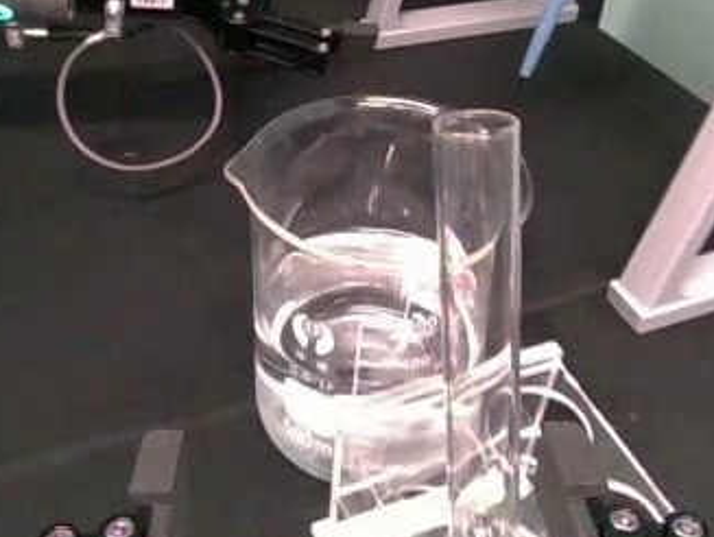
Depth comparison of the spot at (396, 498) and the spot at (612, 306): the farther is the spot at (612, 306).
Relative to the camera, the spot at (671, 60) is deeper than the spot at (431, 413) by six hundred eighty-two millimetres.
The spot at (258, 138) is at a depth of two hundred ninety millimetres.
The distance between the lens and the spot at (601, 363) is three hundred ninety-two millimetres.
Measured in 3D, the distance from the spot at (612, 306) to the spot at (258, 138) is two hundred nine millimetres.
